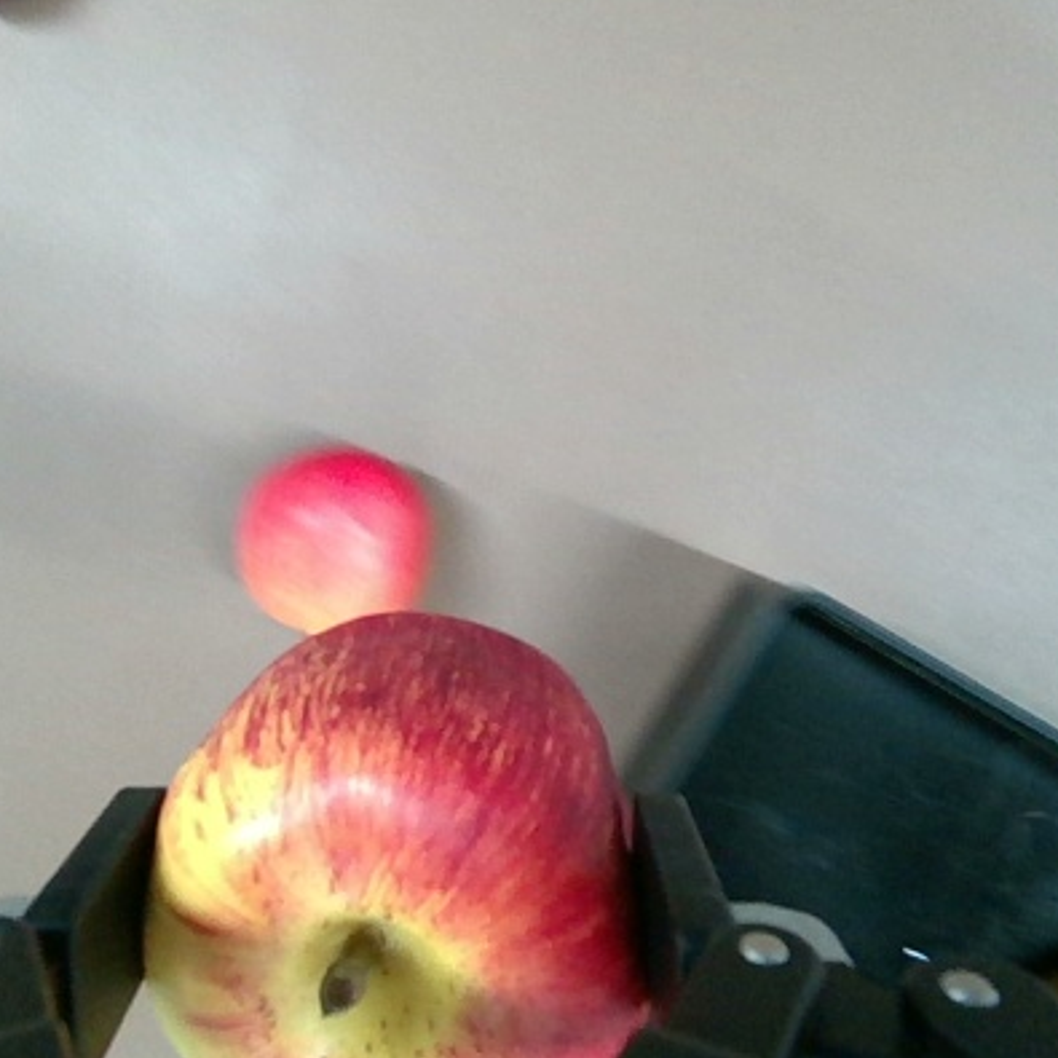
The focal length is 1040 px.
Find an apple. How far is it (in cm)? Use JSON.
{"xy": [395, 861], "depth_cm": 12.5}
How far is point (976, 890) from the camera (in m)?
0.44
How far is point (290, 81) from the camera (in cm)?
45.2
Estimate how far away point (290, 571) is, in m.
0.40
